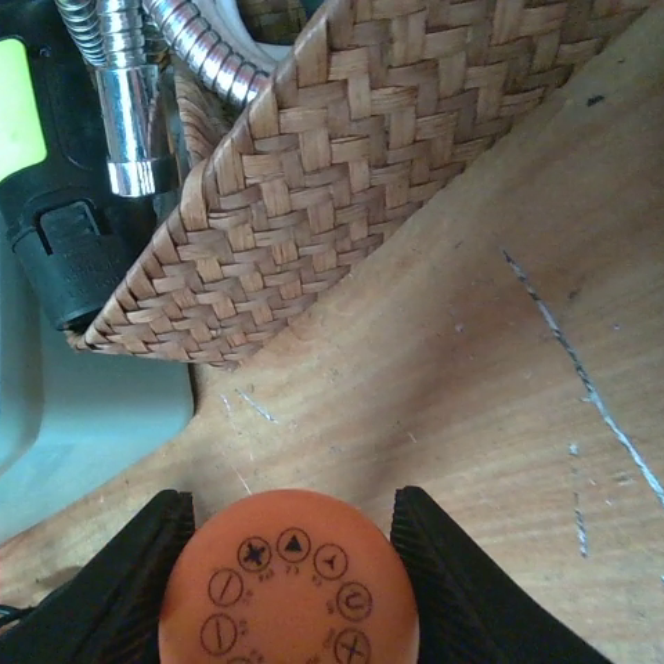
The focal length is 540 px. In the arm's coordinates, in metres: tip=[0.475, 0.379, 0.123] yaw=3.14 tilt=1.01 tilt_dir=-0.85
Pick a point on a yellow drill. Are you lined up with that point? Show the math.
Yellow drill: pixel (4, 125)
Where the gripper would land if lowered vertically: (540, 487)
Gap right in the image ~ -0.123 m
Gap up in the image ~ 0.127 m
Image right, in the arm's axes = (cos(yaw), sin(yaw)) = (cos(3.14), sin(3.14)) = (-1.000, 0.002)
Image up, in the arm's axes = (-sin(yaw), cos(yaw)) = (-0.002, -1.000)
Move = gap right * image right + gap up * image up = -0.123 * (-1.000, 0.002) + 0.127 * (-0.002, -1.000) = (0.123, -0.127) m
Goal = tip + move = (0.475, 0.379) + (0.123, -0.127) = (0.598, 0.252) m
Length of the move = sqrt(0.123**2 + (-0.127)**2) = 0.177 m
Lined up (within 0.02 m)? 0.177 >= 0.02, so no
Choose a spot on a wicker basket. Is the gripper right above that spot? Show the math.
Wicker basket: pixel (336, 166)
Where the gripper would land if lowered vertically: (540, 487)
Gap right in the image ~ -0.026 m
Gap up in the image ~ 0.096 m
Image right, in the arm's axes = (cos(yaw), sin(yaw)) = (cos(3.14), sin(3.14)) = (-1.000, 0.002)
Image up, in the arm's axes = (-sin(yaw), cos(yaw)) = (-0.002, -1.000)
Move = gap right * image right + gap up * image up = -0.026 * (-1.000, 0.002) + 0.096 * (-0.002, -1.000) = (0.026, -0.096) m
Goal = tip + move = (0.475, 0.379) + (0.026, -0.096) = (0.501, 0.283) m
Length of the move = sqrt(0.026**2 + (-0.096)**2) = 0.099 m
Lined up (within 0.02 m)? 0.099 >= 0.02, so no
